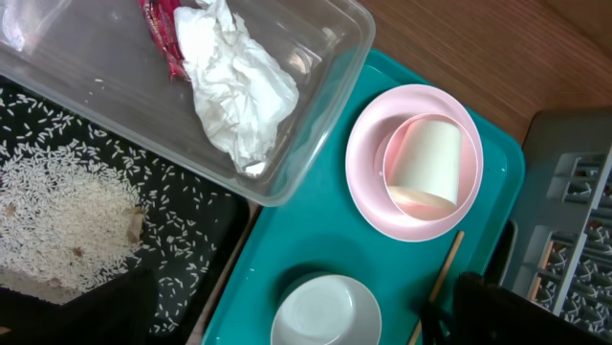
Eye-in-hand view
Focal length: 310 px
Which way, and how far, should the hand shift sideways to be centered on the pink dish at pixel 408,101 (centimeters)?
The horizontal offset in the image from the tool tip to the pink dish at pixel 408,101 is 12 cm right.
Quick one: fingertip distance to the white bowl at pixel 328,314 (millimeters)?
Straight-line range from the fingertips to the white bowl at pixel 328,314: 305 mm.
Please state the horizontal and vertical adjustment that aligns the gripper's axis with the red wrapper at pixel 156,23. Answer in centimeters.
The sideways and vertical offset from the gripper's axis to the red wrapper at pixel 156,23 is 13 cm left and 7 cm up.
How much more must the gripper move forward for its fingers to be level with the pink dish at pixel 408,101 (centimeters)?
The forward offset of the pink dish at pixel 408,101 from the gripper's fingertips along the gripper's pointing direction is 31 cm.
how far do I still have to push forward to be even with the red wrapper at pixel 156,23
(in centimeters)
The forward offset of the red wrapper at pixel 156,23 from the gripper's fingertips along the gripper's pointing direction is 24 cm.
